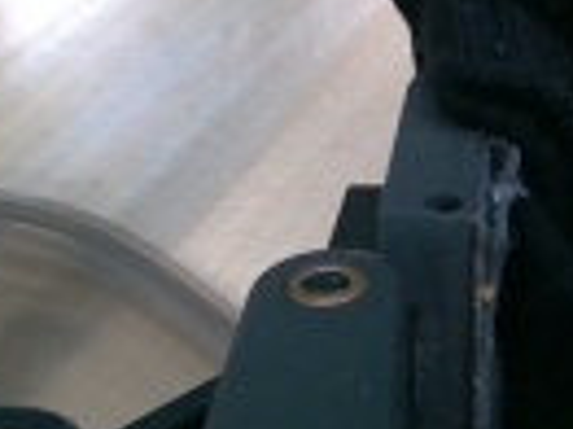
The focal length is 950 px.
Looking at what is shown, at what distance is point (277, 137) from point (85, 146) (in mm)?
29

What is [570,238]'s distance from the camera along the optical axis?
8.0 centimetres

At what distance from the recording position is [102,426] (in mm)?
142

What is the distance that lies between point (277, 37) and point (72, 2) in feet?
0.106

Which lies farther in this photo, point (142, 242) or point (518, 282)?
point (142, 242)

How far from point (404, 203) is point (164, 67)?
9.0cm

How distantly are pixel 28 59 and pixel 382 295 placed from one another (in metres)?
0.101

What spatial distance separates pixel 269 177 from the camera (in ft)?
0.511

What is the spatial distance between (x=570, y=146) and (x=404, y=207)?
0.051 feet

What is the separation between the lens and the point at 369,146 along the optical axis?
6.27 inches

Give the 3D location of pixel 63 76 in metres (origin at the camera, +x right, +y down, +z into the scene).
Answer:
(-0.033, -0.022, 0.156)

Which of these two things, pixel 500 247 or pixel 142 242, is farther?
pixel 142 242

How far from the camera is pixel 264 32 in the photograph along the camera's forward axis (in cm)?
16.2

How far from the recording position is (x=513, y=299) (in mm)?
80

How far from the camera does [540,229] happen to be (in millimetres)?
79

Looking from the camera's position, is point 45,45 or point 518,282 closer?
point 518,282

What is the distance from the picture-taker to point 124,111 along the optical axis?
0.510ft

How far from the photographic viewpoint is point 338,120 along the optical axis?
6.30 inches

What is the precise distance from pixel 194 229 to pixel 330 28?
0.042 meters

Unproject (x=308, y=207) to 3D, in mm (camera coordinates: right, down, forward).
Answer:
(4, -1, 155)

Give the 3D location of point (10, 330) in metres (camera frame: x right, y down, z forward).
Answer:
(-0.036, 0.015, 0.144)
